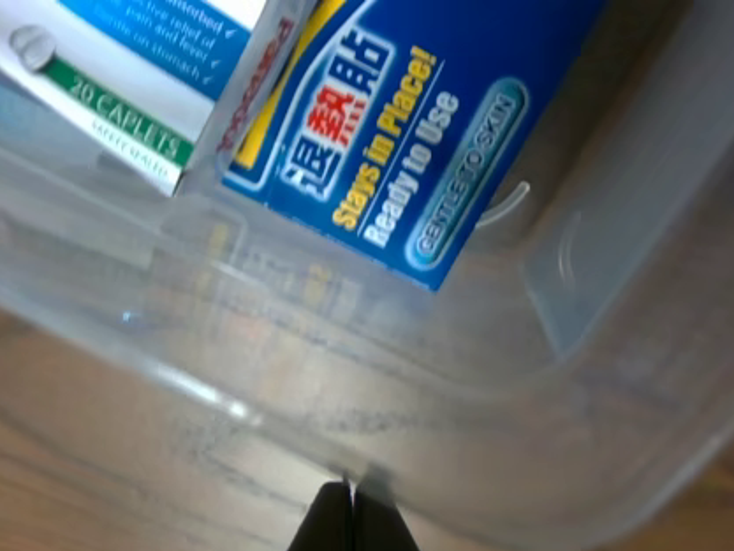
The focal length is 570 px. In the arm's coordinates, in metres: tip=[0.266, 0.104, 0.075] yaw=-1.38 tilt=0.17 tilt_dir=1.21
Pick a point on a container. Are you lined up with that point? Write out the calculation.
Container: pixel (537, 393)
Where the gripper would land: (393, 332)
Offset right in the image: about 0.046 m
Offset up in the image: about -0.017 m
Image right, in the arm's axes = (cos(yaw), sin(yaw)) = (cos(-1.38), sin(-1.38)) = (0.190, -0.982)
Image up, in the arm's axes = (-sin(yaw), cos(yaw)) = (0.982, 0.190)
Move = offset right * image right + offset up * image up = 0.046 * (0.190, -0.982) + (-0.017) * (0.982, 0.190) = (-0.008, -0.048) m
New position = tip + move = (0.266, 0.104) + (-0.008, -0.048) = (0.258, 0.056) m
Distance to move = sqrt((-0.008)^2 + (-0.048)^2) = 0.049 m
Lined up (within 0.02 m)? 0.049 >= 0.02, so no
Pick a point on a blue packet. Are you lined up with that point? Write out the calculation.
Blue packet: pixel (419, 81)
Where the gripper would land: (393, 332)
Offset right in the image: about 0.006 m
Offset up in the image: about 0.070 m
Image right, in the arm's axes = (cos(yaw), sin(yaw)) = (cos(-1.38), sin(-1.38)) = (0.190, -0.982)
Image up, in the arm's axes = (-sin(yaw), cos(yaw)) = (0.982, 0.190)
Move = offset right * image right + offset up * image up = 0.006 * (0.190, -0.982) + 0.070 * (0.982, 0.190) = (0.070, 0.007) m
New position = tip + move = (0.266, 0.104) + (0.070, 0.007) = (0.336, 0.111) m
Distance to move = sqrt(0.070^2 + 0.007^2) = 0.070 m
Lined up (within 0.02 m)? 0.070 >= 0.02, so no
